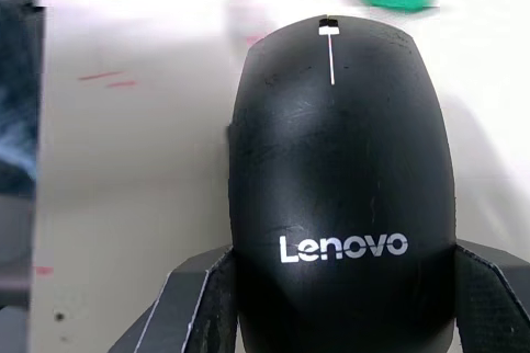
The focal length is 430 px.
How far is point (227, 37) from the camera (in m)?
0.261
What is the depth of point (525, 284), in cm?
6.8
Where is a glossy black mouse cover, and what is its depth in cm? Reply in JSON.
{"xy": [341, 198], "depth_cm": 8.7}
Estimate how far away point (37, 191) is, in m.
0.214
